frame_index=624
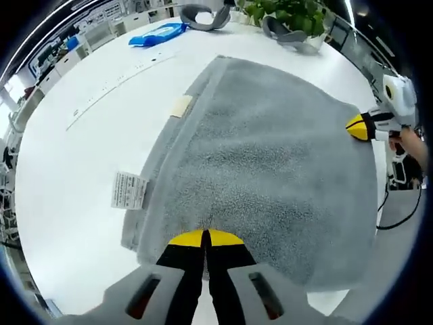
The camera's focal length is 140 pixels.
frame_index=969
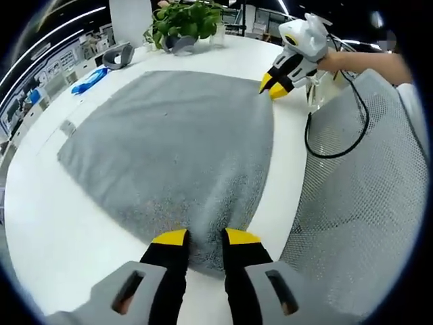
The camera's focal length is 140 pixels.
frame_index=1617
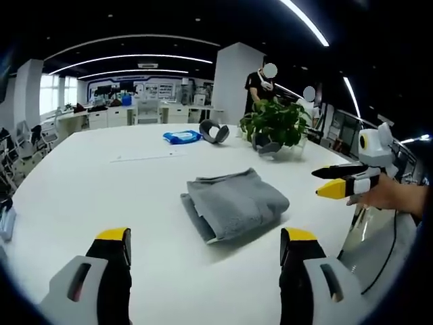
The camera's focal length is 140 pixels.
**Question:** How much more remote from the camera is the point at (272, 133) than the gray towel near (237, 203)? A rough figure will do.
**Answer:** about 39 cm

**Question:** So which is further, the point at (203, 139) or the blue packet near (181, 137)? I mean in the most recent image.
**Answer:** the point at (203, 139)

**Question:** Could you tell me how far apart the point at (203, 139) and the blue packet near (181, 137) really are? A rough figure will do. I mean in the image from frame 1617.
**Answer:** about 14 cm

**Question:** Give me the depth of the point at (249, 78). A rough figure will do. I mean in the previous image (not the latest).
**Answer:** about 31 cm

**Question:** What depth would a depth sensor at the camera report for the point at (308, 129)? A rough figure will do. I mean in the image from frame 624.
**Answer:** about 15 cm

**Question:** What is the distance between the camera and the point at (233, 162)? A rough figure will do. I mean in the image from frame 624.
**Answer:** about 13 cm

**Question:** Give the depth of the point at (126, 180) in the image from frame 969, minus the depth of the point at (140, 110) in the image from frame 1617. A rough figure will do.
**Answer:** -219 cm

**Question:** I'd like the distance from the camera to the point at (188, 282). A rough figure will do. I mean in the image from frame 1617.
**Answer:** about 15 cm

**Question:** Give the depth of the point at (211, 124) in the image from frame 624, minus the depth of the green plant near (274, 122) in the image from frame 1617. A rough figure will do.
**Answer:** -49 cm

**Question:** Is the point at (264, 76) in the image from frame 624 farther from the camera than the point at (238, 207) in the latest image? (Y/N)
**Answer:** N

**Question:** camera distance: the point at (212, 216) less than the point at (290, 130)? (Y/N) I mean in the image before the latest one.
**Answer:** Y

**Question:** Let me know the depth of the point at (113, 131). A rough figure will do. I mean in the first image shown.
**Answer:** about 16 cm

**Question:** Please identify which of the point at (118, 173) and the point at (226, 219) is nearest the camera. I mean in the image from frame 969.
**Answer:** the point at (226, 219)

